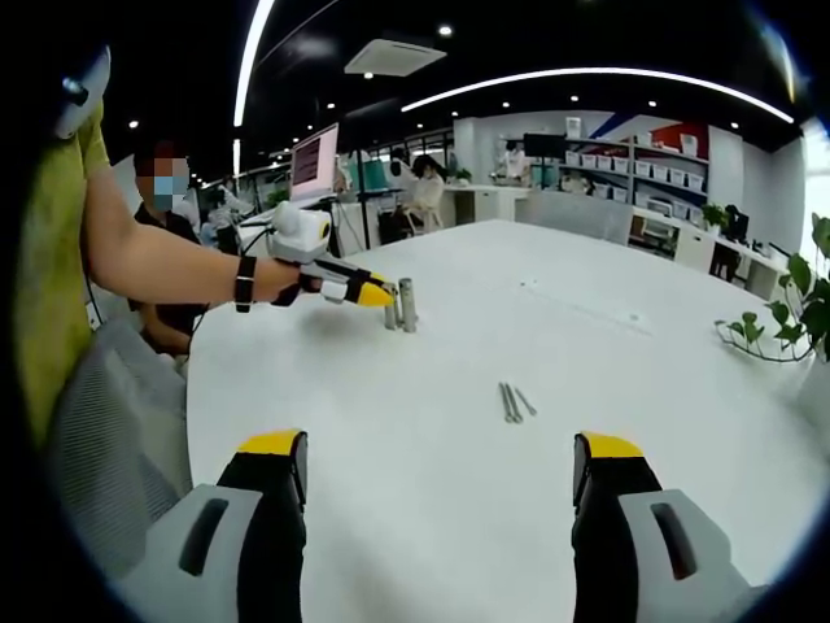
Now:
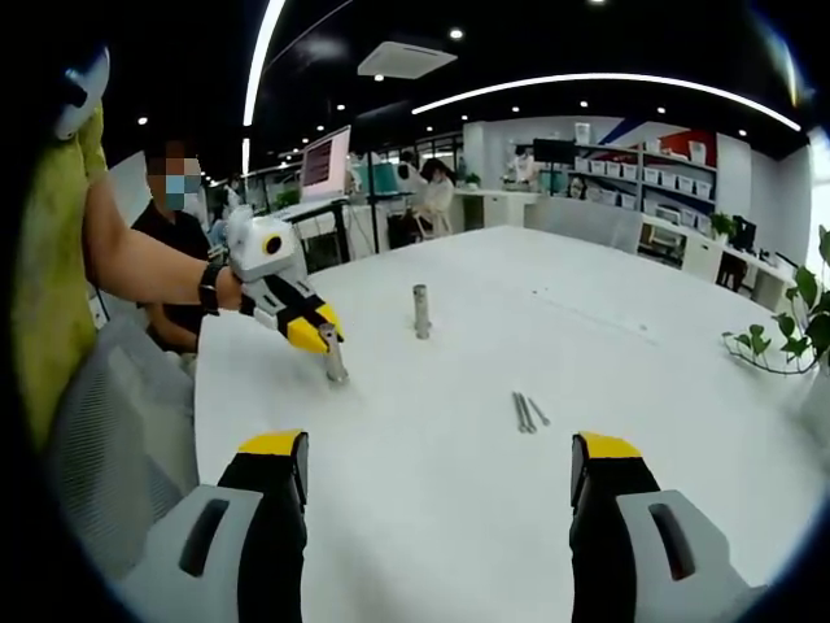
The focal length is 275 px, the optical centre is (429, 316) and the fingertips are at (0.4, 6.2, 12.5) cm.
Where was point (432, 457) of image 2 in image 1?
[420, 451]
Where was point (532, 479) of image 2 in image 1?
[521, 471]
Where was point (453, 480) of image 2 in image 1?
[441, 474]
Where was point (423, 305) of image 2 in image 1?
[409, 299]
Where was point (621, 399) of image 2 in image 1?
[612, 389]
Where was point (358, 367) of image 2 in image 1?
[346, 363]
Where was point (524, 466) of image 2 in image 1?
[512, 458]
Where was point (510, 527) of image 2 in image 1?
[500, 522]
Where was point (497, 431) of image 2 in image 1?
[486, 424]
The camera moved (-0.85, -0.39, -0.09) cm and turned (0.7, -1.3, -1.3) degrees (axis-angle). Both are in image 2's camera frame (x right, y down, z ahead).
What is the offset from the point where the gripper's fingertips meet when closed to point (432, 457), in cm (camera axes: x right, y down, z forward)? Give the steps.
Match in image 1: (420, 451)
Lens distortion: too large to triangulate
Depth ≈ 21.3 cm
Right of the camera ≈ 0.3 cm
Down from the camera ≈ 12.1 cm
Offset = (right, down, depth) − fingertips = (0.3, 12.1, 21.3) − (0.4, 6.2, 12.5) = (-0.1, 5.9, 8.8) cm
Between the fingers? no
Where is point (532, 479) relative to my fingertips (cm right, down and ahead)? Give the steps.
Match in image 1: (521, 471)
Lens distortion: too large to triangulate
Depth ≈ 18.3 cm
Right of the camera ≈ 8.4 cm
Down from the camera ≈ 13.2 cm
Offset = (right, down, depth) − fingertips = (8.4, 13.2, 18.3) − (0.4, 6.2, 12.5) = (8.0, 7.0, 5.8) cm
Between the fingers? no
